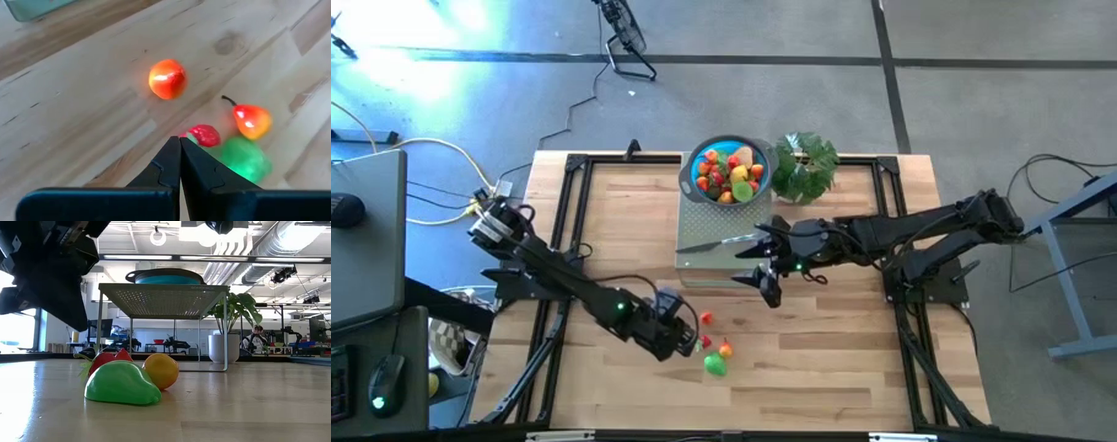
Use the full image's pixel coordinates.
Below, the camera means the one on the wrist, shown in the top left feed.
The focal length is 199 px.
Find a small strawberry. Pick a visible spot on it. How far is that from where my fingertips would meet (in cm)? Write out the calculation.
Where the fingertips would meet: pixel (177, 147), depth ~ 11.0 cm
Small strawberry: pixel (204, 135), depth ~ 14.9 cm
Forward = object depth - fingertip depth = 14.9 - 11.0 = 3.9 cm
Right of the fingertips ~ 2.5 cm
Down from the fingertips ~ -0.2 cm
Distance = sqrt(forward**2 + right**2 + down**2) = sqrt(3.9**2 + 2.5**2 + (-0.2)**2) = 4.6 cm
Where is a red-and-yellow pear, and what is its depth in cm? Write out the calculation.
Pixel: (251, 120)
Edges: (240, 131), (248, 104)
Apparent size = sqrt((248 - 240)**2 + (131 - 104)**2) = 28 px
Physical size ~ 2.6 cm
Depth = focal length * physical size / apparent size = 199 * 2.6 / 28 = 18.5 cm
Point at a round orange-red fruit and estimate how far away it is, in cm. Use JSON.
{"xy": [166, 78], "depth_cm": 14.4}
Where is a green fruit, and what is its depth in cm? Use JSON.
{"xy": [245, 158], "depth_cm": 17.2}
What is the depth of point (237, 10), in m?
0.21
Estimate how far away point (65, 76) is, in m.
0.14
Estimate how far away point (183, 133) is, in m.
0.17
